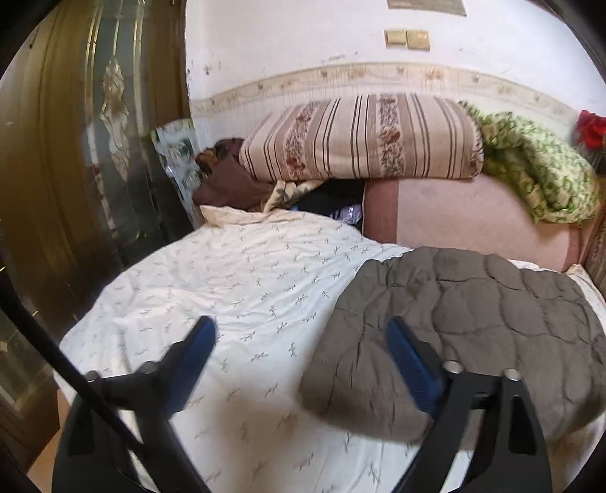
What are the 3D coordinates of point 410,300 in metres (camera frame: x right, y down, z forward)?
(0.140, 0.060, 0.274)

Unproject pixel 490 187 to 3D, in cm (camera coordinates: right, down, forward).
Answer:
(54.8, -19.1, 49.1)

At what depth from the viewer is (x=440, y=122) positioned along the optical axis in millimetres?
469

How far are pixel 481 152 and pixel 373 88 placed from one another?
1.528ft

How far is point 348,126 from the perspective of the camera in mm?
592

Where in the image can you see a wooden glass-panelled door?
(76, 152)

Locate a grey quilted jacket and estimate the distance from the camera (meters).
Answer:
[474,326], 0.197 meters

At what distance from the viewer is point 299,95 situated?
79.3 cm

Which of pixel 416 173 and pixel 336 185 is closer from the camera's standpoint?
pixel 416 173

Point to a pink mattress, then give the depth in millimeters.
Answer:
(474, 220), 497 millimeters

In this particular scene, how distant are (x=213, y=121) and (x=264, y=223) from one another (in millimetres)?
737

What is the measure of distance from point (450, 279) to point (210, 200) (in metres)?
0.741

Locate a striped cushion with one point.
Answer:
(360, 137)

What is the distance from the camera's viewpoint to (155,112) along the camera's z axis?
29.89 inches

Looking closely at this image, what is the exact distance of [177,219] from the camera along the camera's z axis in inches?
39.72

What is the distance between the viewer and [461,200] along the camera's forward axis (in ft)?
1.683

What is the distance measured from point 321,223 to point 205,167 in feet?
1.836

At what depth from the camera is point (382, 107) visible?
586 mm

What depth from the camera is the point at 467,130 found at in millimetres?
434

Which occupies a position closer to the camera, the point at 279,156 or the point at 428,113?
the point at 428,113

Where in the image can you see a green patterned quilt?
(538, 167)
